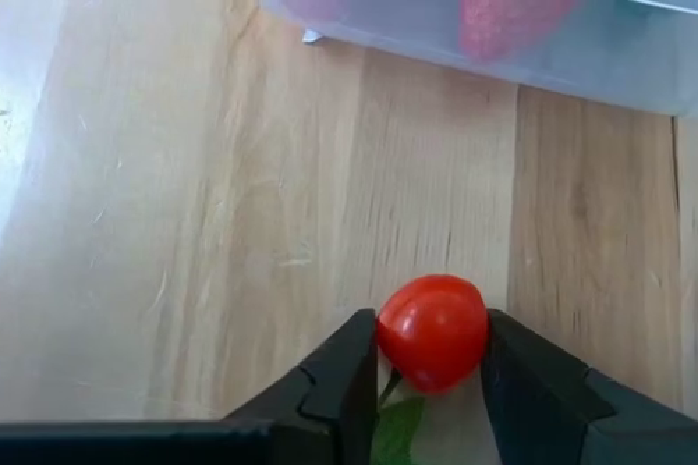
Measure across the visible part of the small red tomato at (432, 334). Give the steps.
Actual size ≈ 2.5 cm
Endpoints: (430, 274), (435, 393)
Size in the image = √((435 - 430)² + (393 - 274)²) = 119 px
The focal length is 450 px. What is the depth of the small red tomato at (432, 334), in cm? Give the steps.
Depth = focal length × actual size / size in the image = 450 × 2.5 / 119 = 9.5 cm
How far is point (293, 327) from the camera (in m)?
0.116
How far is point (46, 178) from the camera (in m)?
0.126
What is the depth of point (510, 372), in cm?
8.2
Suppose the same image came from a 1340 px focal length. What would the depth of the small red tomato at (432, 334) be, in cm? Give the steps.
Depth = focal length × actual size / size in the image = 1340 × 2.5 / 119 = 28.2 cm
